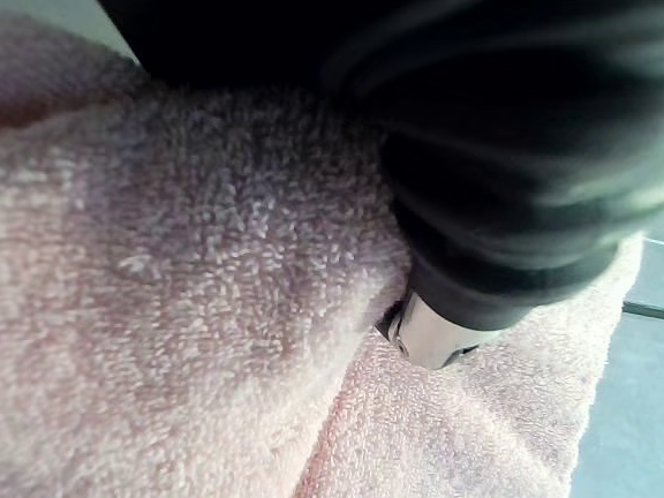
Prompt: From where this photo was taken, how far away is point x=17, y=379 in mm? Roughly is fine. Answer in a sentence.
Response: I'd say 84 mm.

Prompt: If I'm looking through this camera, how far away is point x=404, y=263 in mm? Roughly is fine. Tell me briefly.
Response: Depth: 74 mm.

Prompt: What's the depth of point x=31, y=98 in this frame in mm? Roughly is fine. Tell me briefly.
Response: About 89 mm.

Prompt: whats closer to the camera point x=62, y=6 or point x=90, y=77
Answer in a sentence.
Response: I'd say point x=90, y=77.

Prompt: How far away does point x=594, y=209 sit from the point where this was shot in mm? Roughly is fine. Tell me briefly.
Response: Roughly 60 mm.

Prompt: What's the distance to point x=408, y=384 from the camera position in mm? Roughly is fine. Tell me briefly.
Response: 104 mm, roughly.

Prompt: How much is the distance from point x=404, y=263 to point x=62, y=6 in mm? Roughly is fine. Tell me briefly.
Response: Roughly 179 mm.

